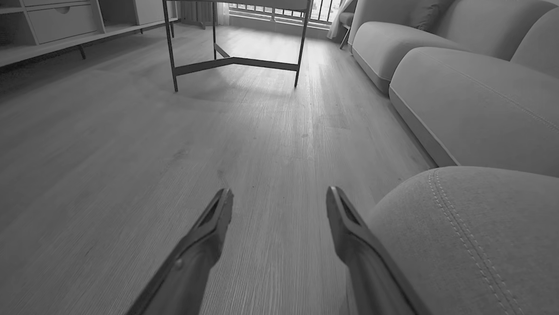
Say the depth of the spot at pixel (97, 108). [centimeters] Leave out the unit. 99
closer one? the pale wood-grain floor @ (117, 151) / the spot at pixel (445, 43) pale wood-grain floor @ (117, 151)
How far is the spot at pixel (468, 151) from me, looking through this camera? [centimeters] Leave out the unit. 69
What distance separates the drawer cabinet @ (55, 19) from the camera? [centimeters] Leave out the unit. 106
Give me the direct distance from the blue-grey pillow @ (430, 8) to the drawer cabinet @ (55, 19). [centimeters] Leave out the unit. 247
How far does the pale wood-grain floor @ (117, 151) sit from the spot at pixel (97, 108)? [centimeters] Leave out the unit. 39
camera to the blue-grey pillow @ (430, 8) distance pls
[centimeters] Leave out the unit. 183
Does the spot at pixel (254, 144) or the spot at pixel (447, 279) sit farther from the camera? spot at pixel (254, 144)
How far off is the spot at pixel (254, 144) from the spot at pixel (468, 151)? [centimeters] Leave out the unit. 68
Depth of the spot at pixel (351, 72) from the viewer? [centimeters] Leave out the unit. 186
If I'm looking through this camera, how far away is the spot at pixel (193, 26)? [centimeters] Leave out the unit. 274
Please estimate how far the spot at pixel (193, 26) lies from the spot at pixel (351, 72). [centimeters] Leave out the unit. 203
